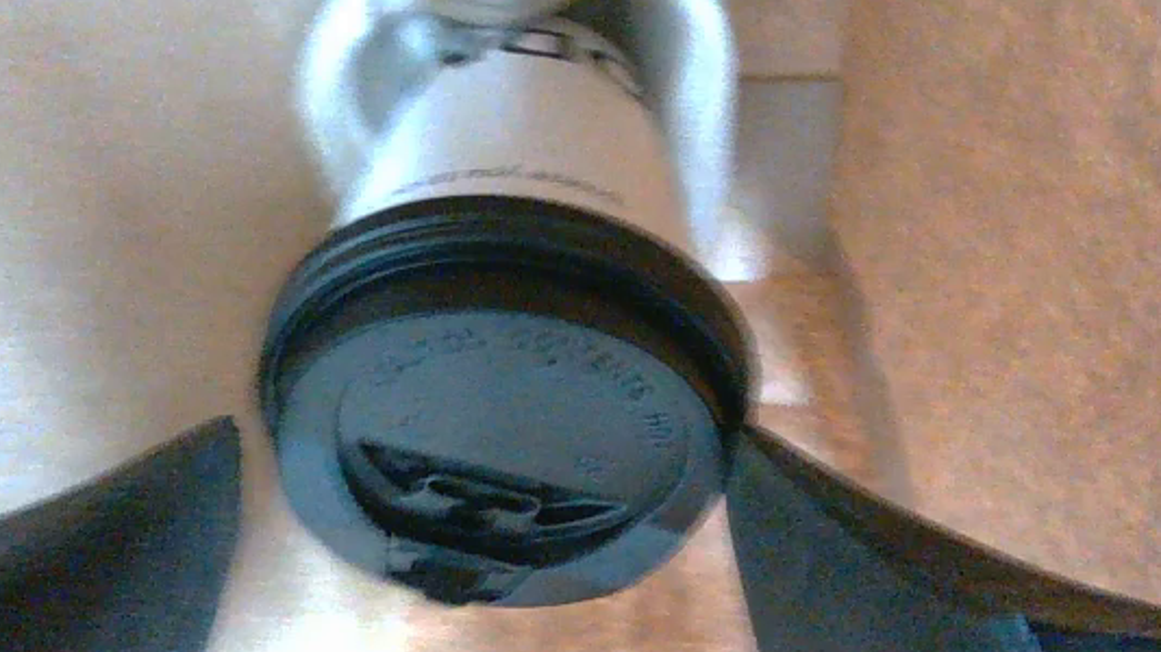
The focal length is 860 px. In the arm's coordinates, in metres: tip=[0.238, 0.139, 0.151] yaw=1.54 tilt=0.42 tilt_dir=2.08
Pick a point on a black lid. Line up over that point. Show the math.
Black lid: at (503, 381)
Going straight down, the gripper lands at: (481, 438)
Error right in the picture ≈ -0.001 m
Error up in the picture ≈ 0.027 m
Picture right, in the arm's axes = (cos(yaw), sin(yaw)) = (cos(1.54), sin(1.54)) = (0.031, 1.000)
Picture up, in the arm's axes = (-sin(yaw), cos(yaw)) = (-1.000, 0.031)
Move = error right × picture right + error up × picture up = -0.001 × (0.031, 1.000) + 0.027 × (-1.000, 0.031) = (-0.027, 0.000) m
Goal = tip + move = (0.238, 0.139) + (-0.027, 0.000) = (0.211, 0.139) m
Length of the move = √((-0.027)² + 0.000²) = 0.027 m
Already lined up (within 0.02 m)? 0.027 ≥ 0.02, so no
